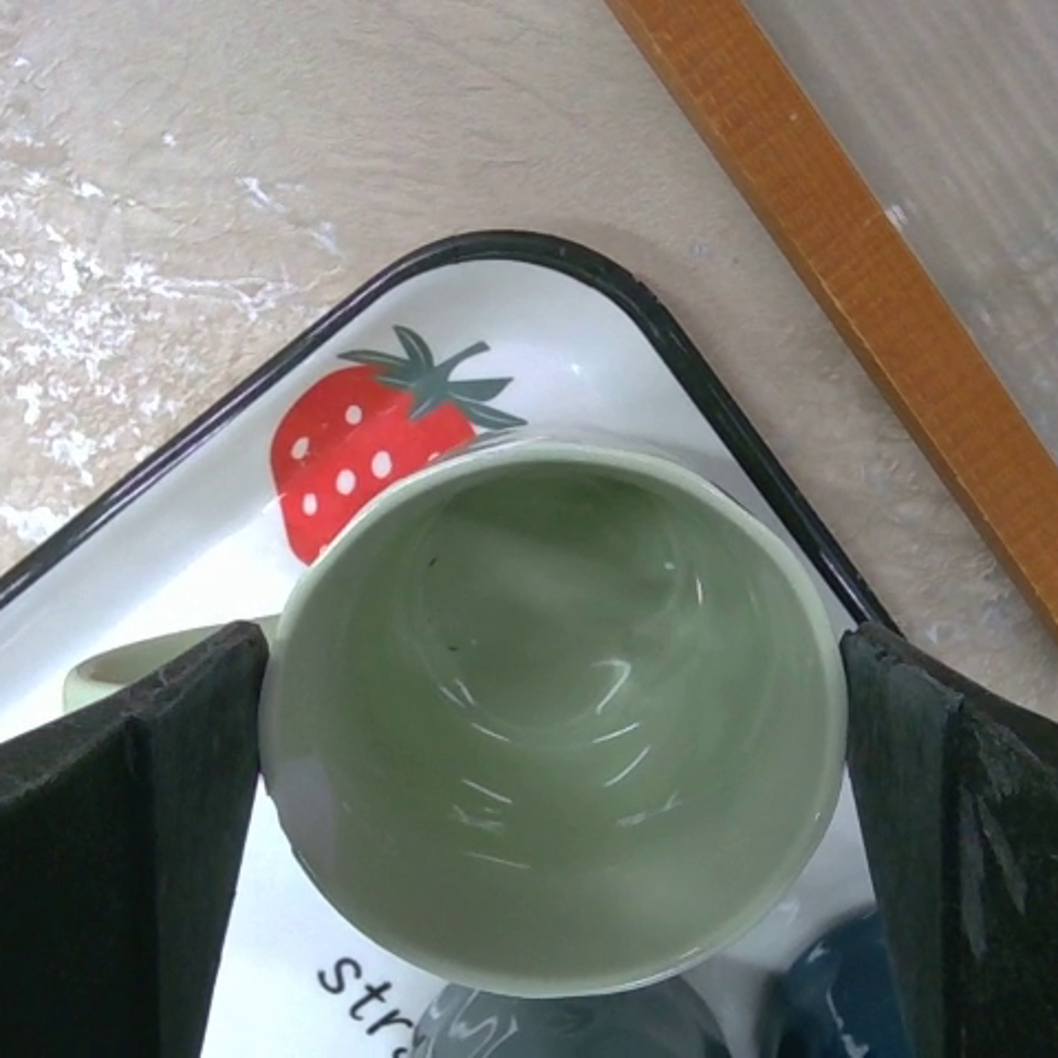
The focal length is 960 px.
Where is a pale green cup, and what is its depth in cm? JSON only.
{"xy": [558, 693], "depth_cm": 18.5}
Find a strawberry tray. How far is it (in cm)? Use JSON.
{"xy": [505, 329], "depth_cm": 21.5}
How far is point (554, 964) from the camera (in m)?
0.145
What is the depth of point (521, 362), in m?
0.217
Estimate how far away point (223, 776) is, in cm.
12.5
